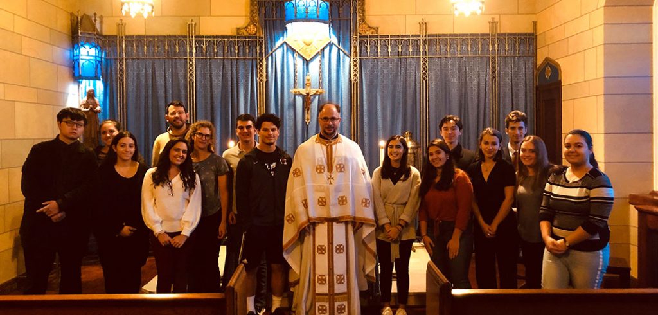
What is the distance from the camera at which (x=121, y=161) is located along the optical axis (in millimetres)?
3273

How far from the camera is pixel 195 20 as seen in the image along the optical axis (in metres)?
5.97

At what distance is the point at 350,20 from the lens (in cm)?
588

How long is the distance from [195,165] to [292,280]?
96 centimetres

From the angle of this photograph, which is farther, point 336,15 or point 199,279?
point 336,15

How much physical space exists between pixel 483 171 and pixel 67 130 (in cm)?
268

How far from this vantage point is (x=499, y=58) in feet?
19.1

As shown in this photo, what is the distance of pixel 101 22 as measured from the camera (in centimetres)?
588

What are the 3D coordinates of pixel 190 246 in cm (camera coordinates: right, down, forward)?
(-84, 54, 319)

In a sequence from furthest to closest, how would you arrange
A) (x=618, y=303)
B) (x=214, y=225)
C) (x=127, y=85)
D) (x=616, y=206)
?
(x=127, y=85)
(x=616, y=206)
(x=214, y=225)
(x=618, y=303)

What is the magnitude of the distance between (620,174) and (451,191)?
206 cm

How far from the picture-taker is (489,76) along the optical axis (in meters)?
5.82

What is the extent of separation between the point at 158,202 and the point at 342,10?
11.6 ft

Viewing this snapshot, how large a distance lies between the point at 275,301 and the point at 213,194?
31.5 inches

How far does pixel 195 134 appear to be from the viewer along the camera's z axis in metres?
3.38

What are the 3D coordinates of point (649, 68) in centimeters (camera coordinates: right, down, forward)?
(265, -73, 435)

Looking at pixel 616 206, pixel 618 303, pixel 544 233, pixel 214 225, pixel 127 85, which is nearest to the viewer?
pixel 618 303

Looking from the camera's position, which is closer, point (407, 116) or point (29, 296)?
point (29, 296)

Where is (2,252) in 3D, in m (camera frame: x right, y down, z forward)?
(-2.78, 0.81, 4.48)

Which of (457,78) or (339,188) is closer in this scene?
(339,188)

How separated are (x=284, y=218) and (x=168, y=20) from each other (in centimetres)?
365

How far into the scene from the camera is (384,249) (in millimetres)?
3354

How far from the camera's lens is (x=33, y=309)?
1.95m
